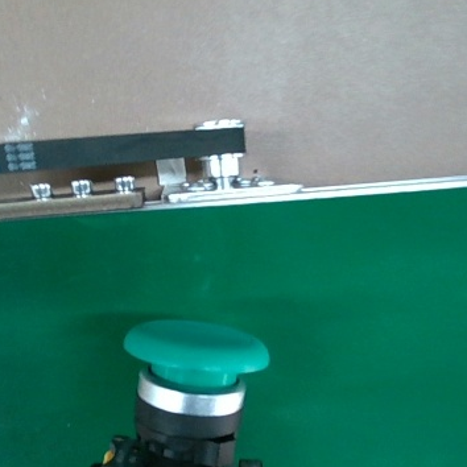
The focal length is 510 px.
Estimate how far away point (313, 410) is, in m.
0.20
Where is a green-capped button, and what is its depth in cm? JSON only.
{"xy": [191, 354], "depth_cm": 13.7}
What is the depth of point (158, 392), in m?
0.13
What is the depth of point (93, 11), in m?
0.21
